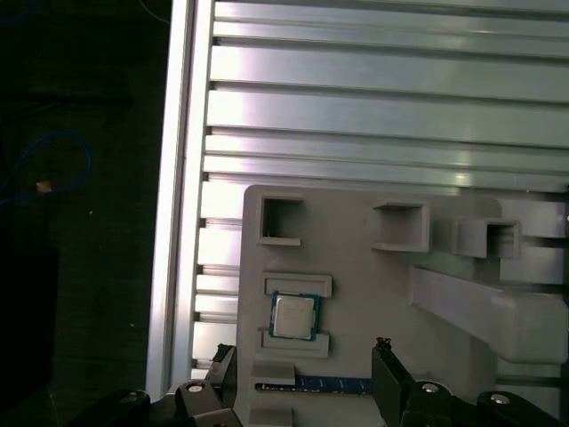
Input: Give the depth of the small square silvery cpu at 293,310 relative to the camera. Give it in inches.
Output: Around 10.9 inches.
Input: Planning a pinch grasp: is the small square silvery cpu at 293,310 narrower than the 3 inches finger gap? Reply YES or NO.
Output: YES
